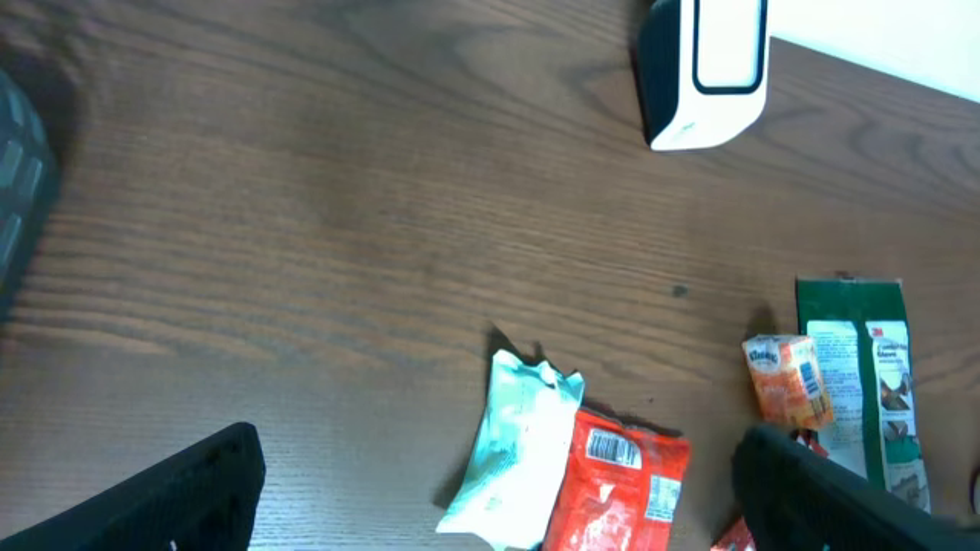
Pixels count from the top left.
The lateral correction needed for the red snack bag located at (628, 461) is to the right.
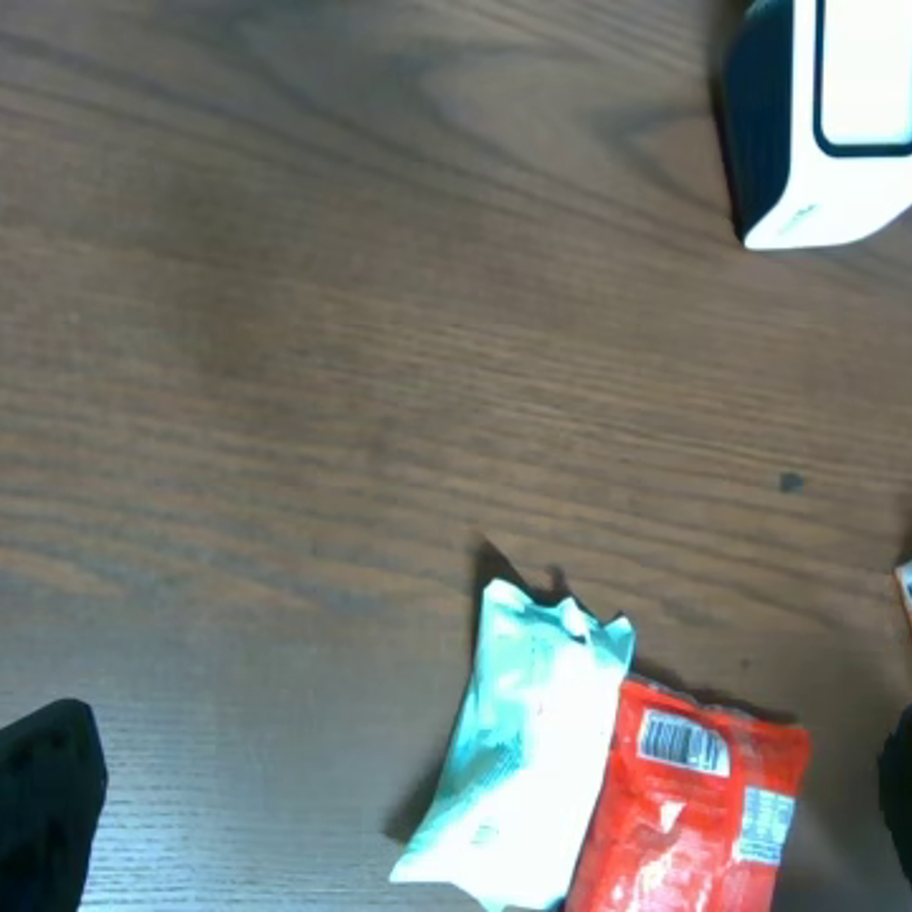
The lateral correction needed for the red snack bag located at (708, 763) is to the right.
